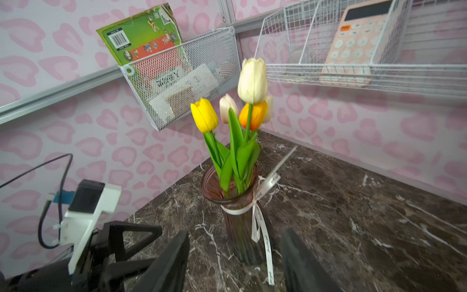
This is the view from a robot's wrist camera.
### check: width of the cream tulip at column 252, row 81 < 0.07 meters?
yes

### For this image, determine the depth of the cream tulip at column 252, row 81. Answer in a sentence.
The depth of the cream tulip at column 252, row 81 is 17.6 centimeters.

